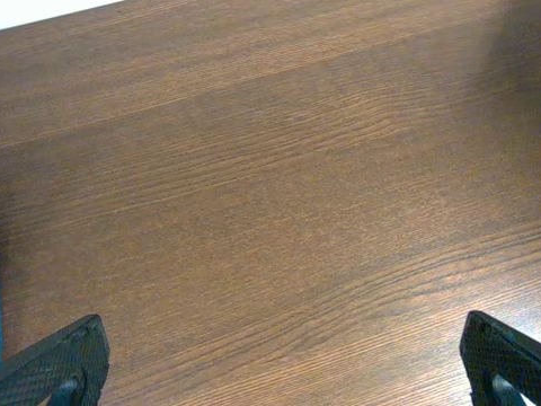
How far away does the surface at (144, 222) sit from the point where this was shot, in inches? approx. 14.0 inches
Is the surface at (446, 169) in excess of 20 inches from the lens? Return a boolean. false
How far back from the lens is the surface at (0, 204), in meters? approx. 0.365 meters
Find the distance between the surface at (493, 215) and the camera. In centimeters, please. approx. 35.0 centimeters
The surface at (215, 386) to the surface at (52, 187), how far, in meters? approx. 0.246 meters
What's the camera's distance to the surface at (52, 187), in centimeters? approx. 36.8 centimeters
